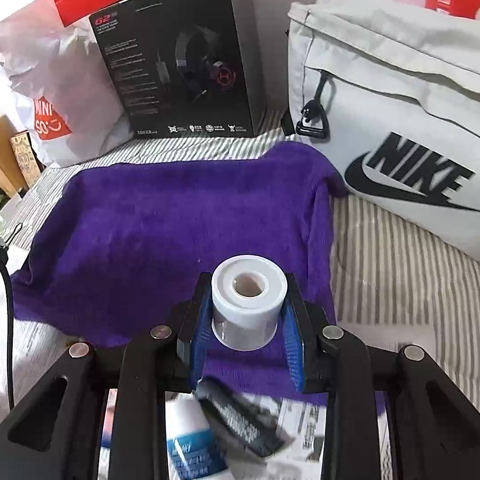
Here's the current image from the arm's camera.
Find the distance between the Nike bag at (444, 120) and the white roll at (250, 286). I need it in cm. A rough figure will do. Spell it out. Twenty centimetres.
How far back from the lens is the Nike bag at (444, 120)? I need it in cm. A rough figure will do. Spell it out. Seventeen centimetres.
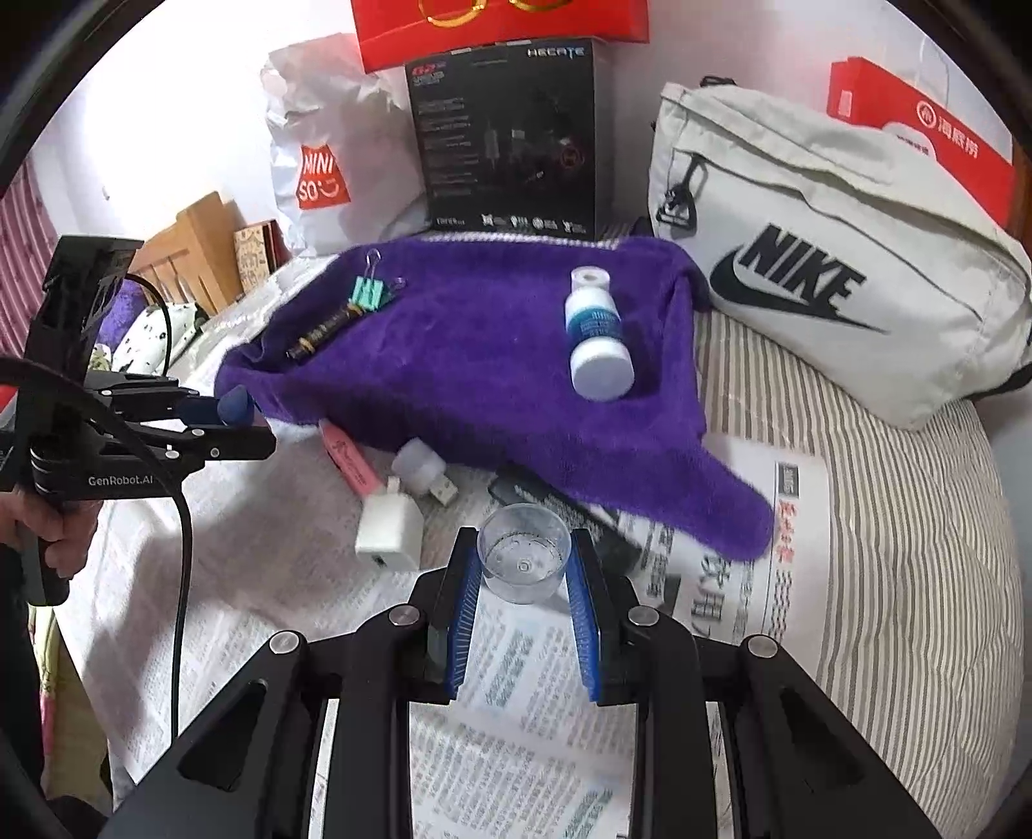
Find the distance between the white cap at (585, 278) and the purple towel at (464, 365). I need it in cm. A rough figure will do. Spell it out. Eleven centimetres.
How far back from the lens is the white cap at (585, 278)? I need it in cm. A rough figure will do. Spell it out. Twenty-eight centimetres.
